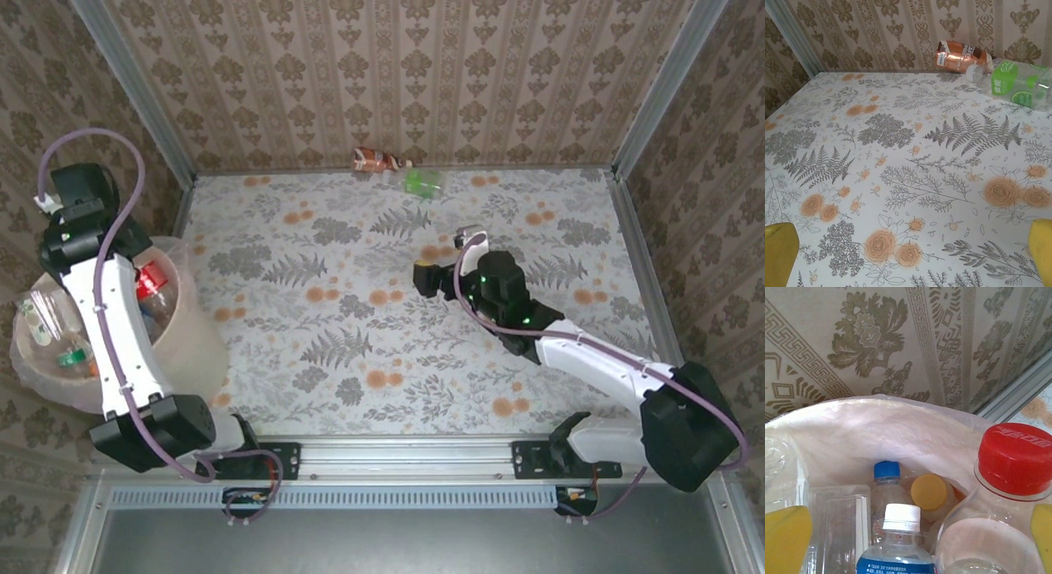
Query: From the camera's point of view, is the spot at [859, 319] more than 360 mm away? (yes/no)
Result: No
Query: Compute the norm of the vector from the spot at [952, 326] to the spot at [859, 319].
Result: Measured point to point, the spot at [952, 326] and the spot at [859, 319] are 104 mm apart.
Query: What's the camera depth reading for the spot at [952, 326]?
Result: The camera is separated from the spot at [952, 326] by 221 mm.
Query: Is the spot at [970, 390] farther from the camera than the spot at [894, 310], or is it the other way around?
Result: Between the spot at [894, 310] and the spot at [970, 390], the one that lies farther from the camera is the spot at [970, 390].
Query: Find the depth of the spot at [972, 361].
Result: The spot at [972, 361] has a depth from the camera of 303 mm.
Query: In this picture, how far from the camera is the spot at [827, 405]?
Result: The spot at [827, 405] appears at a camera distance of 153 mm.
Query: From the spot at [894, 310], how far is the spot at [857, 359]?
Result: The spot at [894, 310] and the spot at [857, 359] sit about 44 mm from each other.
